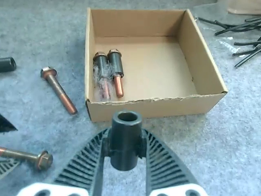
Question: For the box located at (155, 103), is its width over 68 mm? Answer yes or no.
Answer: Yes.

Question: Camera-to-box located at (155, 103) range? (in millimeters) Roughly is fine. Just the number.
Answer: 198

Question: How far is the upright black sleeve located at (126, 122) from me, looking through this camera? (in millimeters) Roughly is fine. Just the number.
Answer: 109

